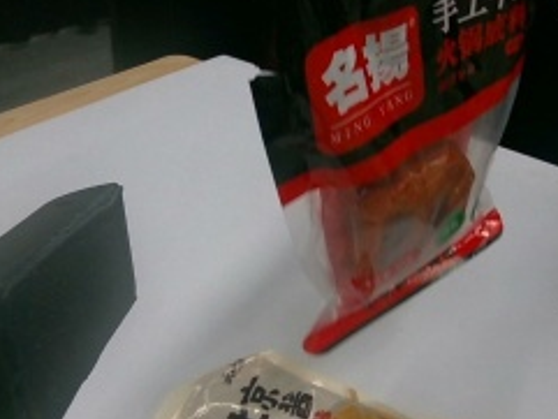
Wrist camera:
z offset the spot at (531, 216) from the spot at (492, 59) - 25.1 cm
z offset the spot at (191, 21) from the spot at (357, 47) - 121.3 cm
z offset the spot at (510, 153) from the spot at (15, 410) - 43.9 cm
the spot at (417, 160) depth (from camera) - 16.3 cm
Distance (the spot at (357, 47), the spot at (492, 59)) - 5.8 cm
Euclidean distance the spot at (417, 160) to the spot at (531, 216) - 30.3 cm
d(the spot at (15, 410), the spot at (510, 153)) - 52.5 cm
